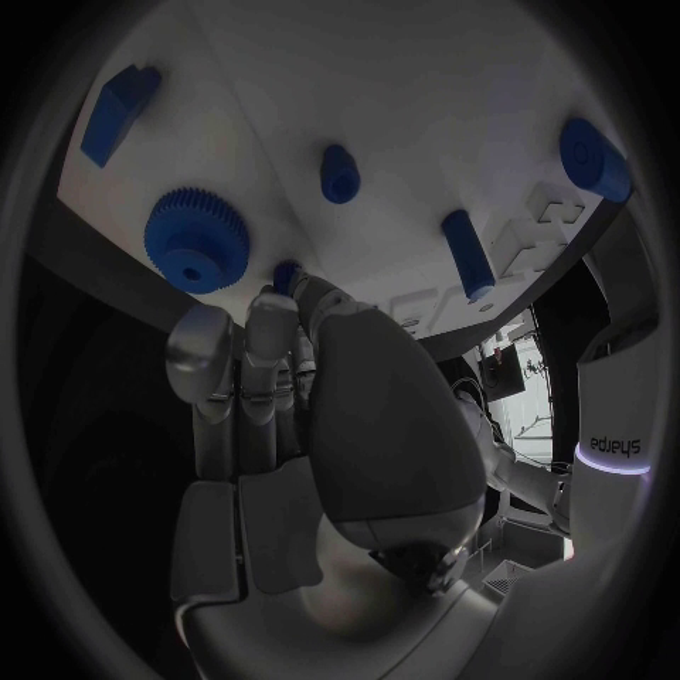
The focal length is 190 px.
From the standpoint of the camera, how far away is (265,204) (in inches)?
3.31

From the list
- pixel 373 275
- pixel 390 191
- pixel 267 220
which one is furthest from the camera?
pixel 373 275

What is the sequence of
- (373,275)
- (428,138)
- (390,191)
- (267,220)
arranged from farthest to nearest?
(373,275) > (267,220) > (390,191) > (428,138)

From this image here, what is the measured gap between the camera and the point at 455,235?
8.1cm

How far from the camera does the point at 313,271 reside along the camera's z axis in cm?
13.7

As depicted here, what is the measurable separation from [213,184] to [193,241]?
0.023 m

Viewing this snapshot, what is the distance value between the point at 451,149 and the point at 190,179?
4.41 inches

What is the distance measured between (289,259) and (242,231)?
0.126 feet

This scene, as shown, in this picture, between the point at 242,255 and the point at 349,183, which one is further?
the point at 242,255

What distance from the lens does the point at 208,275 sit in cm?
9.1

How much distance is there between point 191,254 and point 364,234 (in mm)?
88

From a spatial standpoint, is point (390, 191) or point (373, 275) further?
point (373, 275)

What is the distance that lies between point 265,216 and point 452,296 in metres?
0.192

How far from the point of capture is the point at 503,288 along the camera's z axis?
0.178 meters

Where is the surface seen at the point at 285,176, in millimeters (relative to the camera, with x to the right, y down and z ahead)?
(-18, -49, 61)

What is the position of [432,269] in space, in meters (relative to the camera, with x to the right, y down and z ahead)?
(0.087, -0.048, 0.150)

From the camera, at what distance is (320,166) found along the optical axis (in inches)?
2.39

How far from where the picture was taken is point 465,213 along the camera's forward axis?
8.0 centimetres

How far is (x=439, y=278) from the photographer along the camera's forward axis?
163mm

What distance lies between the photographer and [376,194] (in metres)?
0.073

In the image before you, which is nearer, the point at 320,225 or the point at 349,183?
the point at 349,183

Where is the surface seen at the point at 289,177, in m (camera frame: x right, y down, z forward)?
(-0.017, -0.049, 0.062)

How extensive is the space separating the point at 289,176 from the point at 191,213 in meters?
0.048
